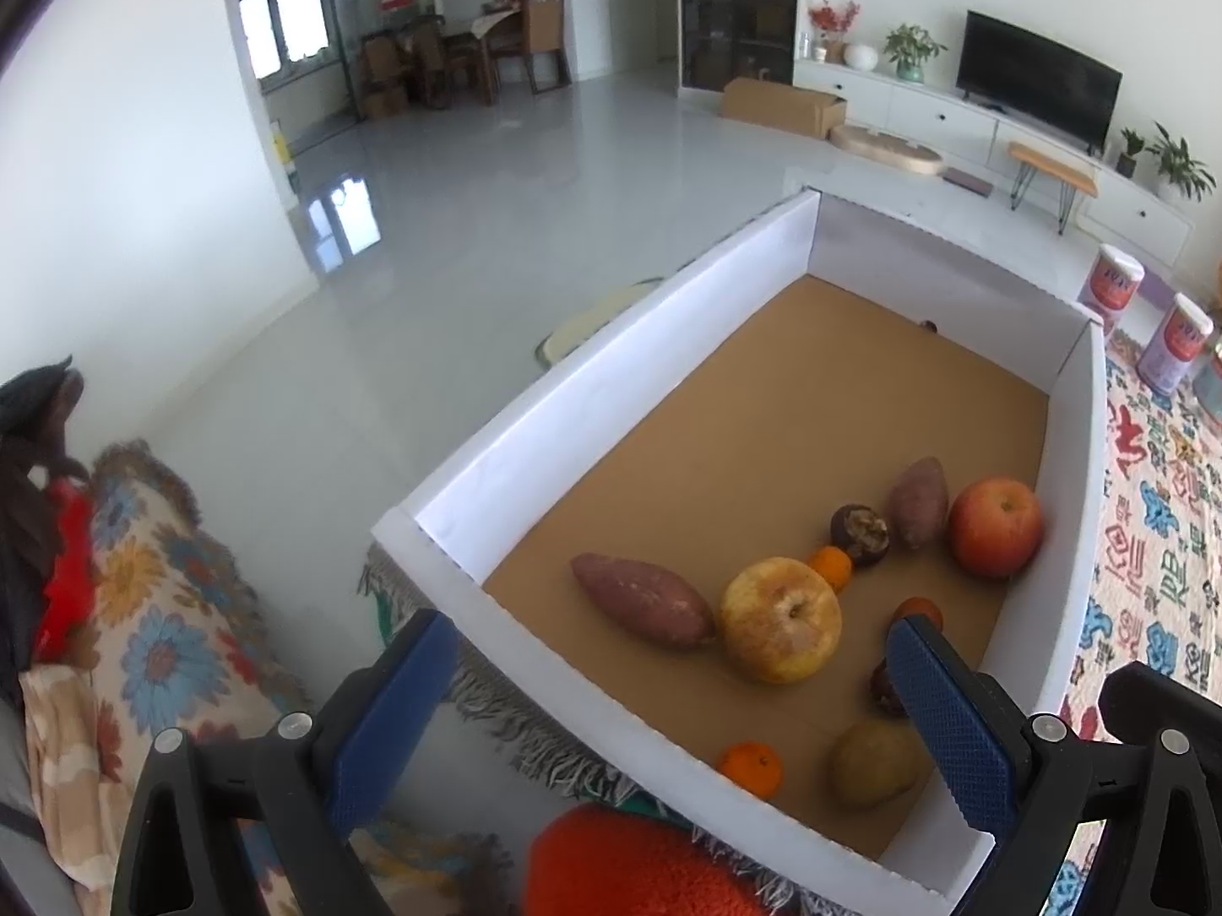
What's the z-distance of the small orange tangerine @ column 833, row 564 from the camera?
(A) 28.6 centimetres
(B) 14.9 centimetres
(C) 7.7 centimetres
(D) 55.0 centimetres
A
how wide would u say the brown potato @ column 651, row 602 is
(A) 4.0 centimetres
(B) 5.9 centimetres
A
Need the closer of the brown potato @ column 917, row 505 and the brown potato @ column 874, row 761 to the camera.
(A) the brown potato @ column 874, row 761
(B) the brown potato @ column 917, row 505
A
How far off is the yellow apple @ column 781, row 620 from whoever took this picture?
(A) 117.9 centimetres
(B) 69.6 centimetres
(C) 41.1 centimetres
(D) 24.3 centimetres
D
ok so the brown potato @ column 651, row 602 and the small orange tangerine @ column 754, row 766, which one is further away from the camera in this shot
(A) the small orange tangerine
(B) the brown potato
B
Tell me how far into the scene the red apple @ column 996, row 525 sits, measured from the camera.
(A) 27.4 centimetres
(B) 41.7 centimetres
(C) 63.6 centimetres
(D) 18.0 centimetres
A
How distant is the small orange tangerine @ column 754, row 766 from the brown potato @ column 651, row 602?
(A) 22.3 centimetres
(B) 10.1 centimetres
B
